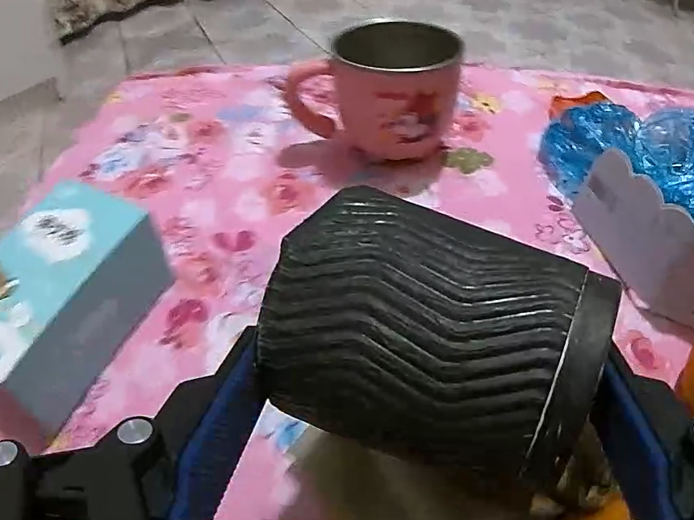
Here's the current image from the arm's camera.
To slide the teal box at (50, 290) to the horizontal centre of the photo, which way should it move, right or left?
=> right
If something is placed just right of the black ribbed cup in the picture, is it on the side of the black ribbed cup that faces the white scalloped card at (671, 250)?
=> yes
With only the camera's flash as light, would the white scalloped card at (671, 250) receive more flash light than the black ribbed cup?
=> no
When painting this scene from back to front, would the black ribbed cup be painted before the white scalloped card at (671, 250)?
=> no
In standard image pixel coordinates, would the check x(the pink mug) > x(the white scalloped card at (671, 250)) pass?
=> no
